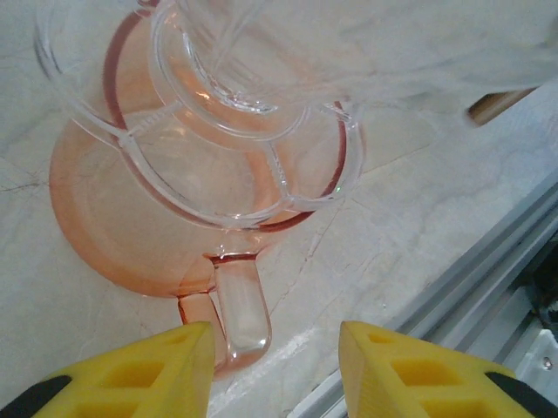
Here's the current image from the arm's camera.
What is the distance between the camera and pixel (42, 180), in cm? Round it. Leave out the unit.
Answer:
15
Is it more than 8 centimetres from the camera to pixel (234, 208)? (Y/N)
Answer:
Y
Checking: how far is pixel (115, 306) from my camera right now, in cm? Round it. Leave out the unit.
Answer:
15
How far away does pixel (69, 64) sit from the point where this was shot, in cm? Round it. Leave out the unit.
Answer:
16
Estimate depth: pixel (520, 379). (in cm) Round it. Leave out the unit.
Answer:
27
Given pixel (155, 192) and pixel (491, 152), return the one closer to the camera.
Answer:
pixel (155, 192)
